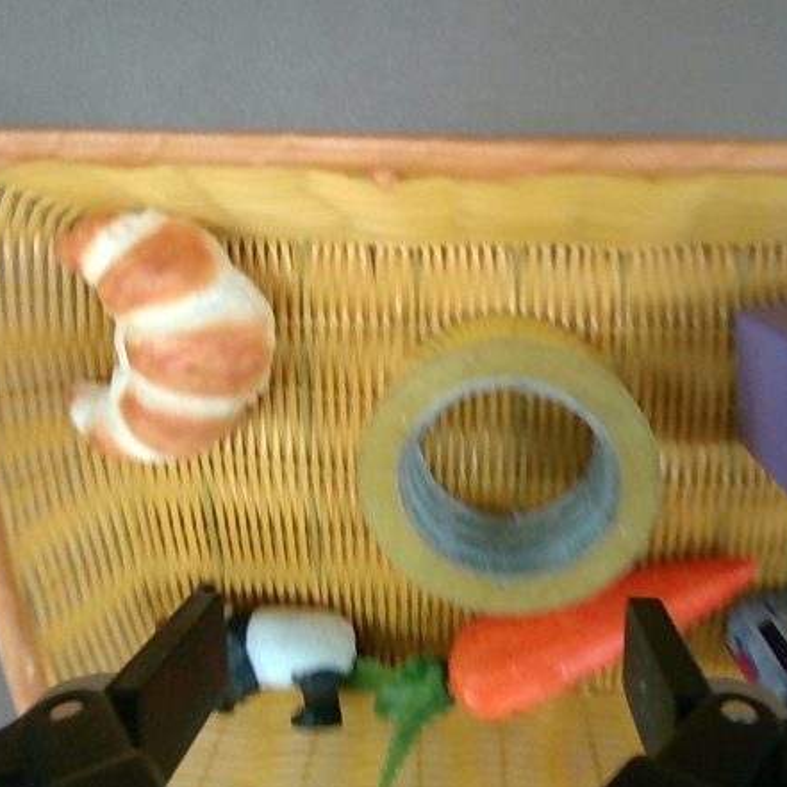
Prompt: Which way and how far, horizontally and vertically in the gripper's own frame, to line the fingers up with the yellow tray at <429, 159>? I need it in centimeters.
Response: left 0.2; up 12.5

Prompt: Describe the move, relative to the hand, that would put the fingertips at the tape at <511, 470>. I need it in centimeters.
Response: right 2.9; up 0.8; forward 14.5

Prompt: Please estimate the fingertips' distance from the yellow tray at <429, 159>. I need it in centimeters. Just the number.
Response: 14.0

